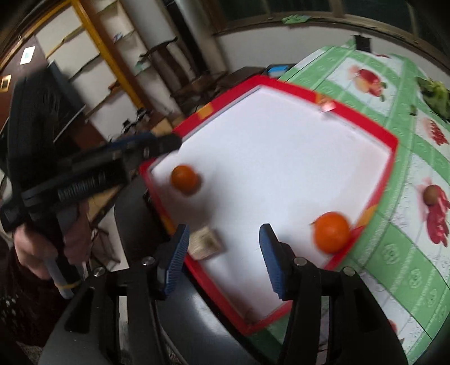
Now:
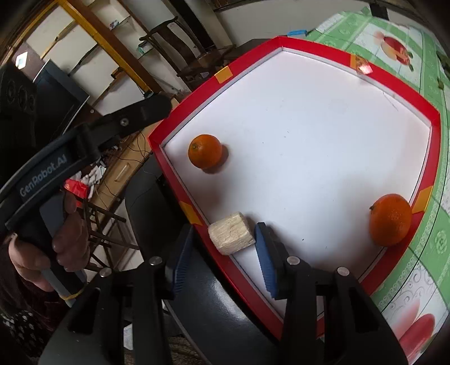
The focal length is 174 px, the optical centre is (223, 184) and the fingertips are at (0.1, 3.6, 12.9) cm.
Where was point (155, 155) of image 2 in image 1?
[143, 176]
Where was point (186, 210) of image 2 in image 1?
[166, 223]
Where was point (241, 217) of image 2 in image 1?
[210, 230]
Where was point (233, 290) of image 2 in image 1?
[204, 292]
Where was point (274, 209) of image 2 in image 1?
[235, 225]
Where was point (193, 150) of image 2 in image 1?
[174, 176]
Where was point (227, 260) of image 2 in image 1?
[197, 264]
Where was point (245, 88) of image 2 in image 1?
[223, 124]
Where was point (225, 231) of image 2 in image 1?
[196, 241]
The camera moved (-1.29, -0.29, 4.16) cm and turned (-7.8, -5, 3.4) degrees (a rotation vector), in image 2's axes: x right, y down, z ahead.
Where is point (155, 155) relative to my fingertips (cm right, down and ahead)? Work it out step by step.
Same point in image 1: (143, 176)
Lens distortion: small
With the camera's turn undone = (143, 176) rotated by (7.8, 5, -3.4) degrees = (159, 157)
Disparity in x = 159 - 155 = 4 px, too small to triangulate
Depth ~ 18.3 cm
Right of the camera ~ -7.6 cm
Down from the camera ~ -3.4 cm
From the fingertips = (right, down, depth) - fingertips = (-7.6, -3.4, 18.3) - (0.1, 3.6, 12.9) = (-7.7, -7.0, 5.4) cm
If I closed now, would that point be between the fingertips? no
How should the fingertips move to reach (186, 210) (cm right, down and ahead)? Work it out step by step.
Same point in image 1: (166, 223)
Lens distortion: too large to triangulate
Depth ~ 13.1 cm
Right of the camera = (x - centre x) * depth / focal length = (186 - 223) * 13.1 / 174 = -2.8 cm
Down from the camera = (y - centre y) * depth / focal length = (210 - 184) * 13.1 / 174 = 2.0 cm
From the fingertips = (right, down, depth) - fingertips = (-2.8, 2.0, 13.1) - (0.1, 3.6, 12.9) = (-2.9, -1.6, 0.2) cm
If I closed now, would that point be between the fingertips? maybe
